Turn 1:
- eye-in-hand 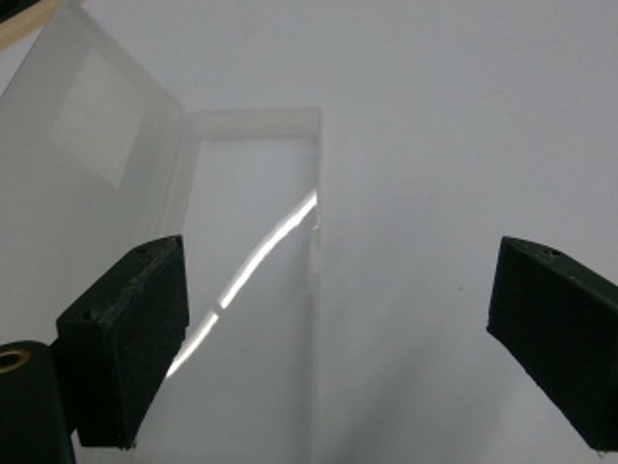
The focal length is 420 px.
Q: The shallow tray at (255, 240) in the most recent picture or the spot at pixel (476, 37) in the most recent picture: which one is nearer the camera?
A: the shallow tray at (255, 240) in the most recent picture
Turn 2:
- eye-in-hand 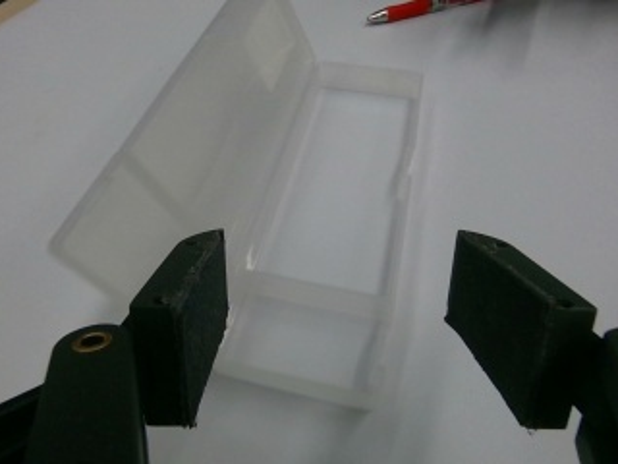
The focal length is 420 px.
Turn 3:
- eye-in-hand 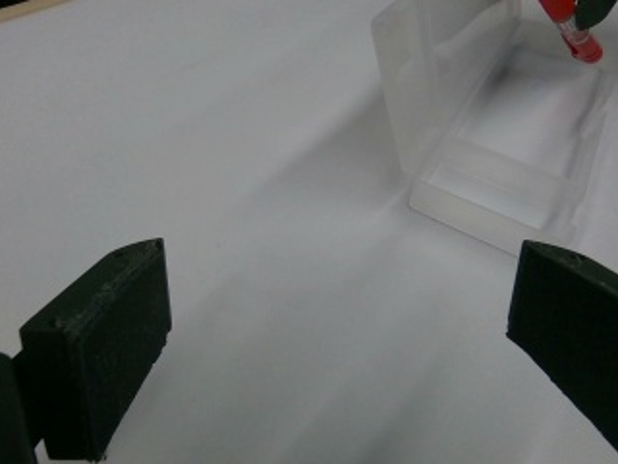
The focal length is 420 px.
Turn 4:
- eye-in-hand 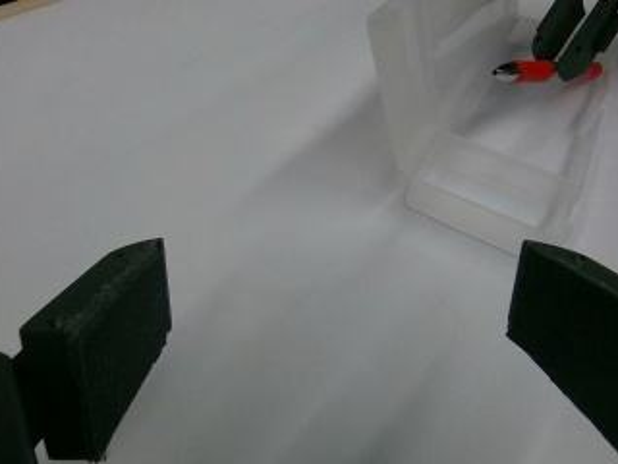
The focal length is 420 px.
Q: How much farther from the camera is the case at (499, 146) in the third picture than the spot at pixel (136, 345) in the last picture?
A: 17.1 centimetres
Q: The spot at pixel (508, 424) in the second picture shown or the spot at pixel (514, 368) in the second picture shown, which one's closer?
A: the spot at pixel (514, 368) in the second picture shown
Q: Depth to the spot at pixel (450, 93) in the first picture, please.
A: around 24.7 centimetres
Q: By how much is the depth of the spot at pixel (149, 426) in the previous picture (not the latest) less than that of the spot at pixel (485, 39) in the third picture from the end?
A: 18.9 centimetres
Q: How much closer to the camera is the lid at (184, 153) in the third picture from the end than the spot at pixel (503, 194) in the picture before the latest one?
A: 4.8 centimetres
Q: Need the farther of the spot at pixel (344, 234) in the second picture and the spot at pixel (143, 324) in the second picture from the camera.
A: the spot at pixel (344, 234) in the second picture
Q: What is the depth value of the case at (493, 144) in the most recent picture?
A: around 25.0 centimetres
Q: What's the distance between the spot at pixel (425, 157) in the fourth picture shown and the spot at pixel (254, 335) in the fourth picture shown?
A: around 13.4 centimetres
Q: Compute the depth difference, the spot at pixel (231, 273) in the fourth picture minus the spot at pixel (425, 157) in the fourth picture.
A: around -4.4 centimetres
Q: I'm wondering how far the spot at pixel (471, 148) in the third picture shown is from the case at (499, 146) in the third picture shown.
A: around 1.8 centimetres
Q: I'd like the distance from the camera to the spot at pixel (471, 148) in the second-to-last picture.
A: around 24.8 centimetres
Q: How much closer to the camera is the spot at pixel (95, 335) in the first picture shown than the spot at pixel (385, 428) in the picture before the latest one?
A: 8.4 centimetres
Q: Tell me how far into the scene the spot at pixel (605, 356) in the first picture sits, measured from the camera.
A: around 6.9 centimetres
